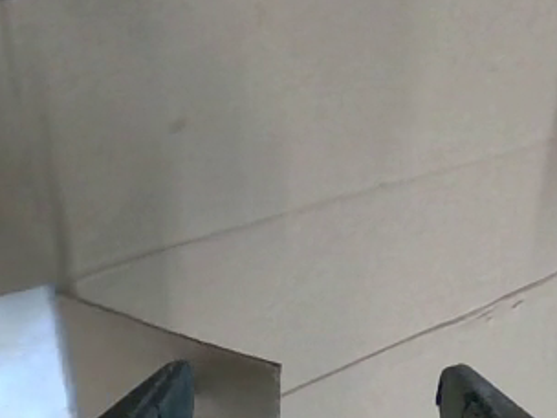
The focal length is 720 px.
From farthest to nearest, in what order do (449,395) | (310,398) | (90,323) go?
(310,398) → (90,323) → (449,395)

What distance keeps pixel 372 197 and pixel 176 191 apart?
6.4cm

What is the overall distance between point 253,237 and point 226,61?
4.7 cm

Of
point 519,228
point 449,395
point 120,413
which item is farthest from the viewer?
point 519,228

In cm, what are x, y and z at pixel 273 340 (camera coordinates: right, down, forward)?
(-0.1, 3.9, 20.8)

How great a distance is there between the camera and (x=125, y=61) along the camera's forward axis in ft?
0.51

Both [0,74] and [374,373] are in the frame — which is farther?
[374,373]

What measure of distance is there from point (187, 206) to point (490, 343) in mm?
157

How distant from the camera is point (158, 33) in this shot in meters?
0.16

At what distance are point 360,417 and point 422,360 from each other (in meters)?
0.03

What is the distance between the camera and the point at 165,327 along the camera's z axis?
184 mm

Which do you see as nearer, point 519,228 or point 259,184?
point 259,184

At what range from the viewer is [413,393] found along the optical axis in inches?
10.19

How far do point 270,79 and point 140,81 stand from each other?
3.3cm

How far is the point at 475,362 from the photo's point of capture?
0.906ft

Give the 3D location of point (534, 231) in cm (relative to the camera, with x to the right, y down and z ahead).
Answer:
(9.7, 0.9, 26.7)

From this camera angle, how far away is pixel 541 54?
0.23 metres

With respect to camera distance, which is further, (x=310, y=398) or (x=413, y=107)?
(x=310, y=398)

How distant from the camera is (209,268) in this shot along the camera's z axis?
0.609 ft

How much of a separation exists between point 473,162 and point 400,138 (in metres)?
0.04

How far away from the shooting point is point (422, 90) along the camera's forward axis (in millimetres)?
207

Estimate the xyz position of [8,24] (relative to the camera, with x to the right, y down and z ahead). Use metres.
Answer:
(-0.050, -0.034, 0.140)

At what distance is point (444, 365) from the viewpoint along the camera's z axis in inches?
10.41
